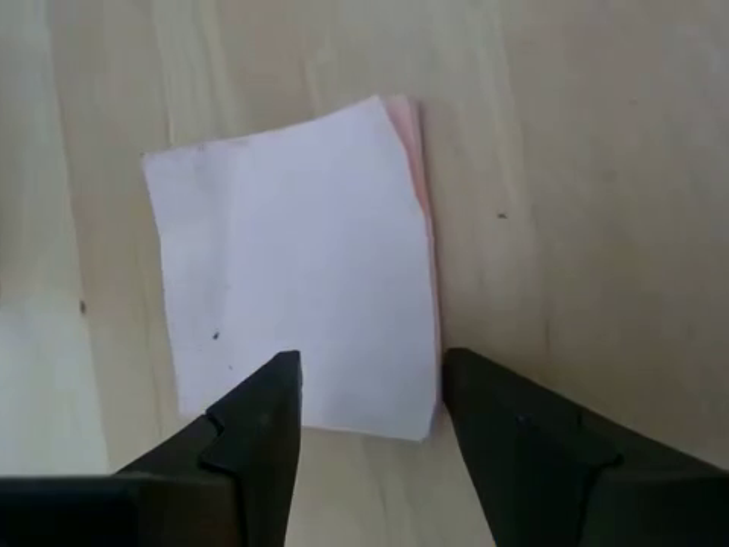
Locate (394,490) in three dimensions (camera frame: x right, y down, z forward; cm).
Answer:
(0.6, 4.7, 10.7)

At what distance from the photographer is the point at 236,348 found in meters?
0.12

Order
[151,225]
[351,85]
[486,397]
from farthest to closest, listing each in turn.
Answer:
[151,225]
[351,85]
[486,397]

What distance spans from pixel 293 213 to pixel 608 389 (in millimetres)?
72

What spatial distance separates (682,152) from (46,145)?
16.7cm

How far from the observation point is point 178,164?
126 millimetres

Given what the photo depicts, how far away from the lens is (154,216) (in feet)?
0.43

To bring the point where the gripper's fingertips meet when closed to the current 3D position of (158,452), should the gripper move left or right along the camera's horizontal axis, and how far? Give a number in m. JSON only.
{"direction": "left", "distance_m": 0.028}

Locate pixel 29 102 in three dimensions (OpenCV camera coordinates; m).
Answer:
(-0.108, -0.055, 0.150)

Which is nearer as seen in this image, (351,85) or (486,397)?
(486,397)

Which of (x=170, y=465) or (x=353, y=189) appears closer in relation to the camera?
(x=170, y=465)

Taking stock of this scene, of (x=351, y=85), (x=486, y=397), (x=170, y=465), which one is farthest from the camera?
(x=351, y=85)

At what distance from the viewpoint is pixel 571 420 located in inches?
2.85

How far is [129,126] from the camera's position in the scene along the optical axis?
0.437 ft

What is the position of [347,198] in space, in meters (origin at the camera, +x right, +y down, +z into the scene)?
(-0.004, -0.016, 0.105)

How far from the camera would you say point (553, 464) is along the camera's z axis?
0.07m

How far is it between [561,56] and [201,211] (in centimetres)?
8.7

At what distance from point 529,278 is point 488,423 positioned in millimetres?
28

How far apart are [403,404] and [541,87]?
0.222 feet

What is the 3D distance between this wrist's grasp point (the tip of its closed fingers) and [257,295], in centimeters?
3.2

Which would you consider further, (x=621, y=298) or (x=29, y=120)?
(x=29, y=120)

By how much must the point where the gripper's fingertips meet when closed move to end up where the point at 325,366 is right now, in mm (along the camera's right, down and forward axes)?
(-10, 1, 1)

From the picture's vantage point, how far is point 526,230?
94mm

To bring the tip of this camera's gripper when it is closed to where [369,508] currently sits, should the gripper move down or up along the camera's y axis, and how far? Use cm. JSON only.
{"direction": "down", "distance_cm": 3.2}

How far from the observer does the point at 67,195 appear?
0.14 m

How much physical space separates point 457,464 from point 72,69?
153 mm

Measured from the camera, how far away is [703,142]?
83mm
